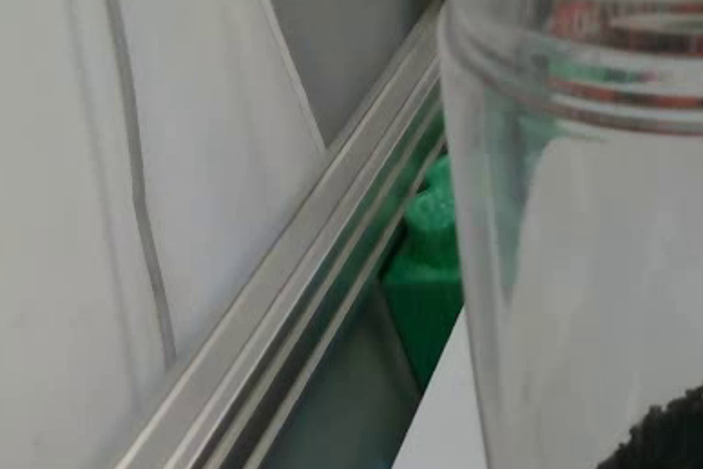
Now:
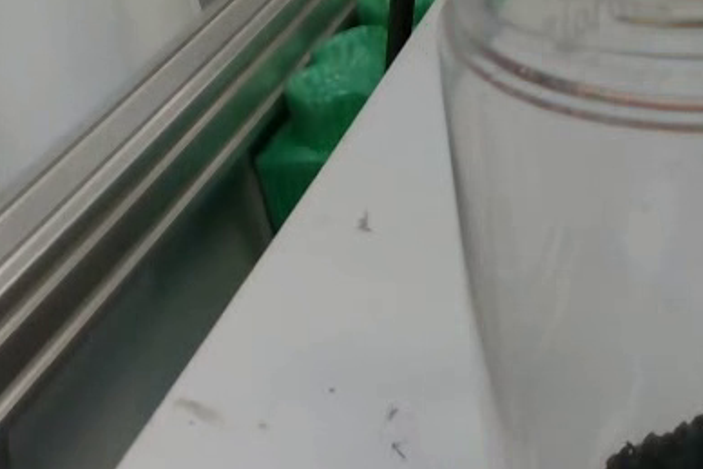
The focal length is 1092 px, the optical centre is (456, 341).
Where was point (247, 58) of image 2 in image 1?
[371, 196]
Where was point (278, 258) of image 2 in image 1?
[425, 429]
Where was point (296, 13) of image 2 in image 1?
[409, 140]
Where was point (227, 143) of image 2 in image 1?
[359, 278]
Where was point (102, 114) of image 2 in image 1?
[251, 268]
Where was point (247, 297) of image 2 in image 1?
out of view
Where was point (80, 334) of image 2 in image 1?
out of view
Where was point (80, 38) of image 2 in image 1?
[227, 199]
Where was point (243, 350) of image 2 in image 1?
out of view
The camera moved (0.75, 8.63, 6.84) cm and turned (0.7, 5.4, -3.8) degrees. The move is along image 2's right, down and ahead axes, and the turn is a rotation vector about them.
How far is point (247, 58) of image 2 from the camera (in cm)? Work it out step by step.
In image 1: (371, 196)
Lens distortion: small
With the camera's turn undone = (371, 196) rotated by (-0.7, -5.4, 3.8) degrees = (276, 199)
Disparity in y = 199 - 58 = 141 px
Pixels from centre = 199 - 341 = -142 px
Depth = (focal length * move down - pixels from centre * move ahead) / disparity = (1092 * 8.63 - (-142) * 6.84) / 141 = (9423.96 - (-971.28)) / 141 = 10395.24 / 141 = 73.7 cm
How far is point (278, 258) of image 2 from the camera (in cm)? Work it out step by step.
In image 1: (425, 429)
Lens distortion: small
With the camera's turn undone = (425, 429) rotated by (-0.7, -5.4, 3.8) degrees = (315, 437)
Disparity in y = 437 - 258 = 179 px
Pixels from centre = 437 - 341 = 96 px
Depth = (focal length * move down - pixels from centre * move ahead) / disparity = (1092 * 8.63 - 96 * 6.84) / 179 = (9423.96 - 656.64) / 179 = 8767.32 / 179 = 49.0 cm
